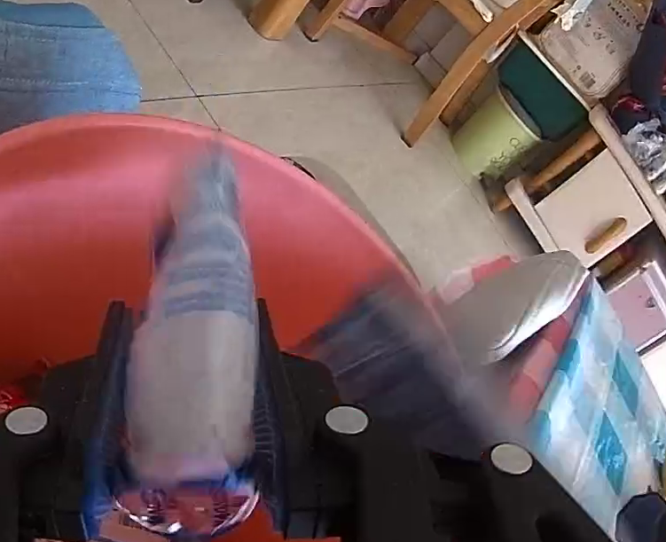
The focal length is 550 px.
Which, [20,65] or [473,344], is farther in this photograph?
[473,344]

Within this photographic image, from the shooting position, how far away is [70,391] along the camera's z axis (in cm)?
8.1

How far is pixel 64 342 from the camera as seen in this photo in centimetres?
21.6

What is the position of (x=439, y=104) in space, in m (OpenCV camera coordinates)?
(0.301, -0.432, 1.405)

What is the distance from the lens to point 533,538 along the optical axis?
63 mm

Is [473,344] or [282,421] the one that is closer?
[282,421]

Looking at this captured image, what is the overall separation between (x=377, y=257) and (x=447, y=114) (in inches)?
64.63

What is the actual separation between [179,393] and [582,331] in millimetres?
441

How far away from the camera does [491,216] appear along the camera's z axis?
1608 mm

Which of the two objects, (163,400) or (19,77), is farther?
(19,77)

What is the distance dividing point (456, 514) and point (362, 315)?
147mm

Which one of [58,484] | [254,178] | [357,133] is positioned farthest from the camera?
[357,133]

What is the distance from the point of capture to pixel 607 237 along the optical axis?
1425 millimetres

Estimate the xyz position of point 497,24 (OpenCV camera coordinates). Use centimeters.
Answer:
(44.4, -58.4, 122.9)

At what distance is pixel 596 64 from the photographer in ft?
4.64

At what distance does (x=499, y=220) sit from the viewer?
1628mm

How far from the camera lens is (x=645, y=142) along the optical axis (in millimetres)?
1287

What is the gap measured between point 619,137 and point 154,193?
4.832 feet

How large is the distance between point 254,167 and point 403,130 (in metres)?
1.39

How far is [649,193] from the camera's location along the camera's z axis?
1.31 m

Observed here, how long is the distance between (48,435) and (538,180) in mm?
1621

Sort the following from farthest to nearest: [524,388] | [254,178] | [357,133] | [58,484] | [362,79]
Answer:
[362,79] > [357,133] > [524,388] > [254,178] > [58,484]

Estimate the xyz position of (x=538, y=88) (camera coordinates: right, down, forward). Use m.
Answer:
(0.641, -0.503, 1.485)
